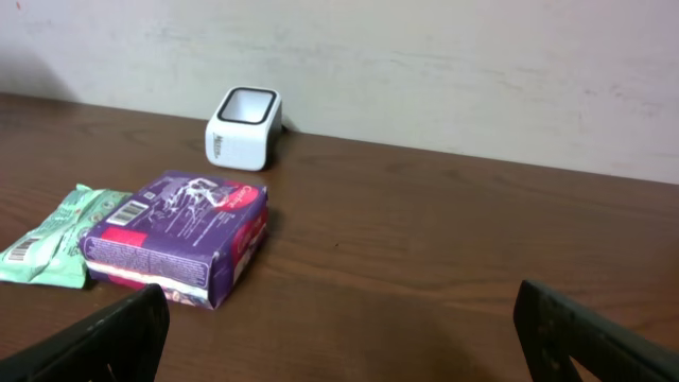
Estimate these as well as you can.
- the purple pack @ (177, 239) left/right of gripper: left
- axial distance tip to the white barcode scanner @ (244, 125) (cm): 38
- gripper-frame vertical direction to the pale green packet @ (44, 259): down
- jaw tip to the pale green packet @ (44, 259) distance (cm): 31
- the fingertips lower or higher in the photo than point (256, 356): higher
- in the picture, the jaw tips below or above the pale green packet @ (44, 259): below
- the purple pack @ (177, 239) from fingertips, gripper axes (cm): left: 13, down: 8, forward: 16
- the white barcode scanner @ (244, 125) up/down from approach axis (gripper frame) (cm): down: 4
